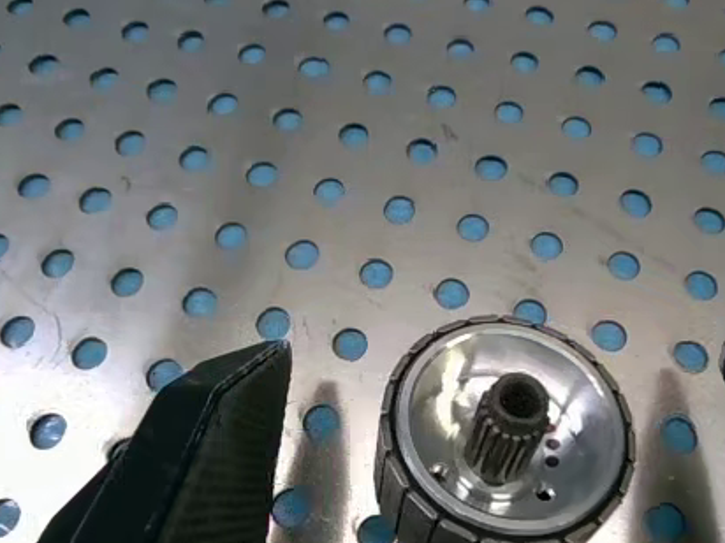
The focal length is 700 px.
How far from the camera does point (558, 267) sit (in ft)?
0.444

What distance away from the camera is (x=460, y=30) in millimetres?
167

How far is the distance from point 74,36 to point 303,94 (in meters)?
0.059

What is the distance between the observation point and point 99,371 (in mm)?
132

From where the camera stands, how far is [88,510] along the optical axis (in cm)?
6.6

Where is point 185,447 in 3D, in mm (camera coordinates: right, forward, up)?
(-18, 71, -18)

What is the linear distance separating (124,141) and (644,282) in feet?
0.379

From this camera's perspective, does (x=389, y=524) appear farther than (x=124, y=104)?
No

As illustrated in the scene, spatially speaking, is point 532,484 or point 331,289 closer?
point 532,484

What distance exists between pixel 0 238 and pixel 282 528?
3.38 inches

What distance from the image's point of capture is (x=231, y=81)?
6.47 inches

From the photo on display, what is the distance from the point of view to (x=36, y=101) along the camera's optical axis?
0.538 ft

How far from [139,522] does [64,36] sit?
14.5 cm

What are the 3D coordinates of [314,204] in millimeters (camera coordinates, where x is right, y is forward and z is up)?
(-10, 147, 14)

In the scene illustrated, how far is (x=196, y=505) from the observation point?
6.9 centimetres

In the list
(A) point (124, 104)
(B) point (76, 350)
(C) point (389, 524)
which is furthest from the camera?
(A) point (124, 104)

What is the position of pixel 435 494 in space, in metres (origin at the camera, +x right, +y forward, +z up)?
(0.010, 0.088, -0.029)

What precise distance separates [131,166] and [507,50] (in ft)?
0.295

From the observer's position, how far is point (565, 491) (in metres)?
0.088

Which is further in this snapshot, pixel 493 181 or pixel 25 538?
pixel 493 181

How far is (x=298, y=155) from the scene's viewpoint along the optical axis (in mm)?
153

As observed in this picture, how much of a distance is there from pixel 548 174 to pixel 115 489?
4.29 inches

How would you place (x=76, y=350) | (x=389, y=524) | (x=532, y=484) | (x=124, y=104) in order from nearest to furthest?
(x=532, y=484), (x=389, y=524), (x=76, y=350), (x=124, y=104)
